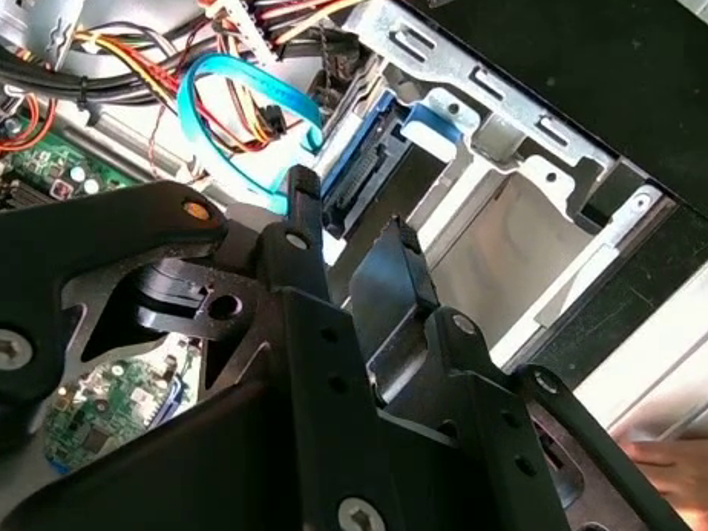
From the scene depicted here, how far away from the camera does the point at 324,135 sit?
24.9 cm

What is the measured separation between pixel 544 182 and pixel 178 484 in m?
0.148

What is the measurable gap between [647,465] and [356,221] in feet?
1.014

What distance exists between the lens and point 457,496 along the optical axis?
0.084 metres

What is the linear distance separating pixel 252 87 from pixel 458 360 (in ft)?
0.460

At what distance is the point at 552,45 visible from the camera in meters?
0.152

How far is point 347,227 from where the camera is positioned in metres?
0.194

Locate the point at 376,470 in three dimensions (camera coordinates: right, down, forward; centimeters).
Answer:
(0.3, 2.4, 7.2)

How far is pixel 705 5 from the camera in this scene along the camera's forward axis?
1.011ft

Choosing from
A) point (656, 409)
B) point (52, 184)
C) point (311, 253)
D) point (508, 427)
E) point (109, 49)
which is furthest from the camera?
point (656, 409)

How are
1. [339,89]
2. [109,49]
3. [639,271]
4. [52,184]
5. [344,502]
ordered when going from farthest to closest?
1. [52,184]
2. [339,89]
3. [109,49]
4. [639,271]
5. [344,502]

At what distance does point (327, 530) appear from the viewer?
0.061 metres

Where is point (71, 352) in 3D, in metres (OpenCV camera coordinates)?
(-0.042, 0.013, 0.088)

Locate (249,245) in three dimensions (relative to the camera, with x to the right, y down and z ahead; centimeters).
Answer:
(-2.0, -0.4, 11.3)

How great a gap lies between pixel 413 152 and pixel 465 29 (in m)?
0.042

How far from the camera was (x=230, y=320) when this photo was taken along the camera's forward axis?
10.9 centimetres

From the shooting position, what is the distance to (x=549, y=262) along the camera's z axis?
209mm

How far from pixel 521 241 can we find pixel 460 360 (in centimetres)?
16.5

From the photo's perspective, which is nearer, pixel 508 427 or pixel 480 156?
pixel 508 427

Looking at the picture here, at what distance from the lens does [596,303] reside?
7.11 inches

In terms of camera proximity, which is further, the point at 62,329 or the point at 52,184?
the point at 52,184

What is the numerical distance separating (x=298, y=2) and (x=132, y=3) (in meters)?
0.198

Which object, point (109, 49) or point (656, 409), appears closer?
point (109, 49)
